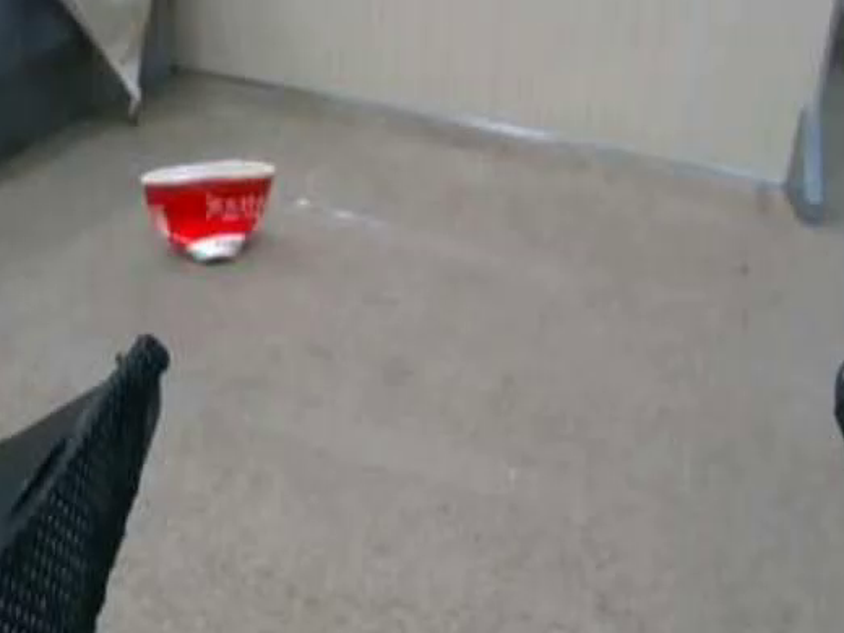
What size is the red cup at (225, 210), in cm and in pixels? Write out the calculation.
Actual span: about 13.6 cm
Edge pixels: (152, 218), (266, 206)
Span in pixels = sqrt((266 - 152)^2 + (218 - 206)^2) = 115 px
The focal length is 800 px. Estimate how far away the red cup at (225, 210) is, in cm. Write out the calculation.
Depth = focal length * actual span / span in pixels = 800 * 13.6 / 115 = 94.6 cm
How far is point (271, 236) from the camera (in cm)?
103.4
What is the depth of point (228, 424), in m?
0.719
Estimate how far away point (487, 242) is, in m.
1.062
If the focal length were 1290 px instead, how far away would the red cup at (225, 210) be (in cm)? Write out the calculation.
Depth = focal length * actual span / span in pixels = 1290 * 13.6 / 115 = 152.6 cm
